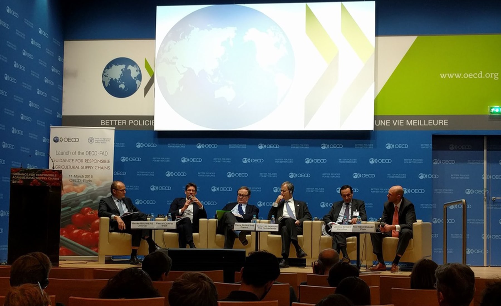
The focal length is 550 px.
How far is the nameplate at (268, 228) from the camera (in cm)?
711.3
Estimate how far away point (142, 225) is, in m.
7.277
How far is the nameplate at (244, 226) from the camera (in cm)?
709.4
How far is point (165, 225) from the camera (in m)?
7.301
